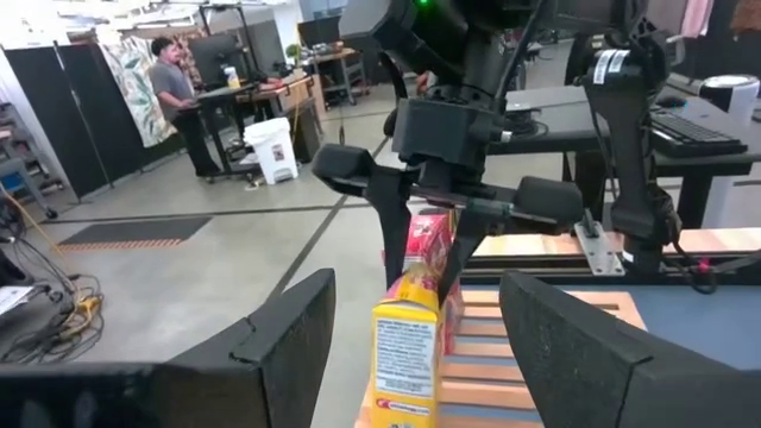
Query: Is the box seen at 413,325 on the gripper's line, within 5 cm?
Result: no
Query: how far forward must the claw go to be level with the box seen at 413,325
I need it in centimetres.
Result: roughly 10.6 cm
